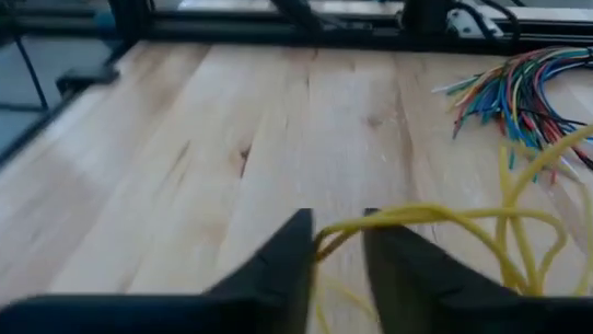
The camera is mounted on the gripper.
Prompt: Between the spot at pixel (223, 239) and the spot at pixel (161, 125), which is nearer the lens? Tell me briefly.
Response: It looks like the spot at pixel (223, 239) is nearer.

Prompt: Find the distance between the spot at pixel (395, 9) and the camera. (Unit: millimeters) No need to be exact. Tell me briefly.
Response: It's 481 millimeters away.

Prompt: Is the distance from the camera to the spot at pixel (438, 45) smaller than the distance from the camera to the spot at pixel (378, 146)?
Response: no

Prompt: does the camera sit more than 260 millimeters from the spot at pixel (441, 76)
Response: yes

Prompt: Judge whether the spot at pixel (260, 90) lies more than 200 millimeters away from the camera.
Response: yes

